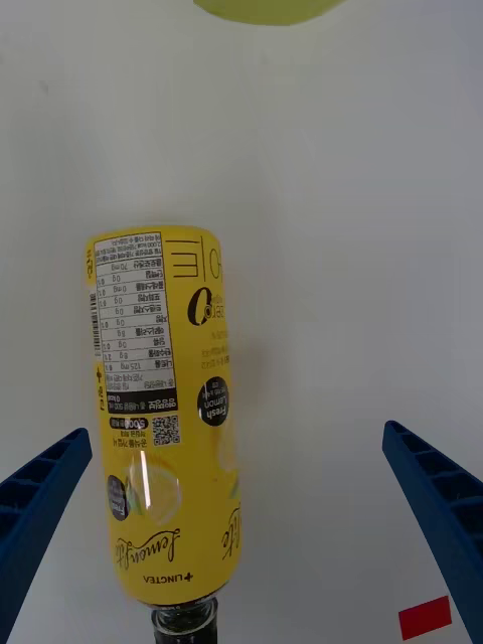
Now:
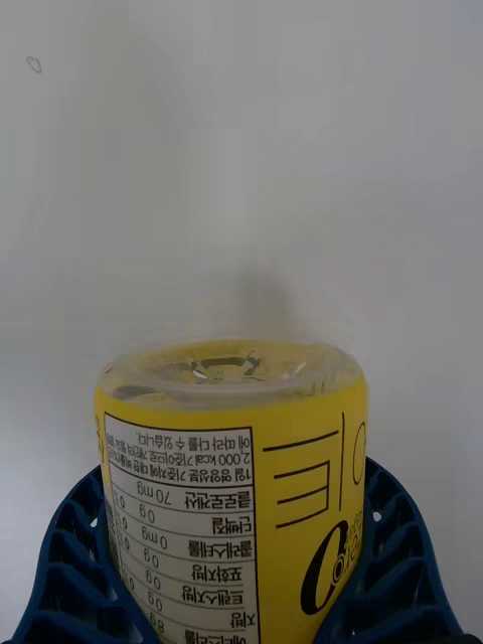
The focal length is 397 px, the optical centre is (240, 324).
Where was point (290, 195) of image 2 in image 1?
[198, 188]
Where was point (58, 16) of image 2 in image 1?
[65, 68]
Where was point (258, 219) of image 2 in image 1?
[178, 200]
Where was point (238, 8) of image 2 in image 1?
[175, 83]
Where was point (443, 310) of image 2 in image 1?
[285, 263]
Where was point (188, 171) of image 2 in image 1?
[137, 167]
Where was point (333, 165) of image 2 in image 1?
[224, 174]
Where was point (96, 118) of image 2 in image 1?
[81, 128]
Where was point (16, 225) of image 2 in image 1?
[17, 185]
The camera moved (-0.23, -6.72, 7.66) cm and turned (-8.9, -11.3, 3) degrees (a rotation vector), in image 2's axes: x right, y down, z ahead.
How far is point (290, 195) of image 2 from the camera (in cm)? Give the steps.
In image 1: (198, 188)
Lens distortion: small
Corrected for the turn = (198, 188) rotated by (8.9, 11.3, -3) degrees = (267, 116)
Shift in y = 116 - 195 = -79 px
Pixels from centre = 116 - 324 = -208 px
Depth = (focal length × move down - pixels from centre × move ahead) / shift = (397 × (-6.72) - (-208) × 7.66) / (-79) = (-2667.84 - (-1593.28)) / (-79) = -1074.56 / (-79) = 13.6 cm
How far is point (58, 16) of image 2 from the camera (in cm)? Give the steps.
In image 1: (65, 68)
Lens distortion: small
Corrected for the turn = (65, 68) rotated by (8.9, 11.3, -3) degrees = (123, 2)
Shift in x = 123 - 58 = 65 px
Pixels from centre = 123 - 240 = -117 px
Depth = (focal length × move right - pixels from centre × move ahead) / shift = (397 × (-0.23) - (-117) × 7.66) / 65 = (-91.31 - (-896.22)) / 65 = 804.91 / 65 = 12.4 cm
